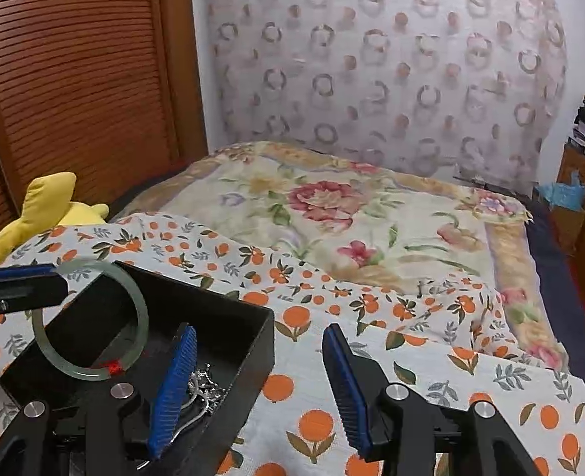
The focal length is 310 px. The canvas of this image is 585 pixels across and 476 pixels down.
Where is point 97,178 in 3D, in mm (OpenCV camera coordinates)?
(-637, -208, 860)

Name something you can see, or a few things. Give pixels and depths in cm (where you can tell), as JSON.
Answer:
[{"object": "bangle", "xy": [138, 308]}, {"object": "orange-print cloth", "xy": [311, 393], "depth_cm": 18.0}, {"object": "box", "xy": [231, 368]}]

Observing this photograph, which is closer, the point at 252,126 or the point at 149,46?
the point at 149,46

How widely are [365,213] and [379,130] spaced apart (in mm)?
1091

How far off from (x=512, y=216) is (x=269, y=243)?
886 mm

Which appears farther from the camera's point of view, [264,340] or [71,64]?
[71,64]

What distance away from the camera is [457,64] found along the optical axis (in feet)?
4.549

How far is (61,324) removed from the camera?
0.154 metres

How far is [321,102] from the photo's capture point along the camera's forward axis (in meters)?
1.826

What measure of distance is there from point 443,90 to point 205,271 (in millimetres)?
1689

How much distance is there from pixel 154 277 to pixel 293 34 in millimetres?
1947

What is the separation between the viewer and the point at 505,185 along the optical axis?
1.576 metres

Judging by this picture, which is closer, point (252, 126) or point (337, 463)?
point (337, 463)

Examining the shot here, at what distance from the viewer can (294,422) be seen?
0.162 meters

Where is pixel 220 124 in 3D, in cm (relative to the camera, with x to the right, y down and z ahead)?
(-51.9, -85.6, 215.5)

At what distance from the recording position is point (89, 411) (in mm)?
57

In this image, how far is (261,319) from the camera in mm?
166

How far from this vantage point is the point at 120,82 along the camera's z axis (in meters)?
0.850
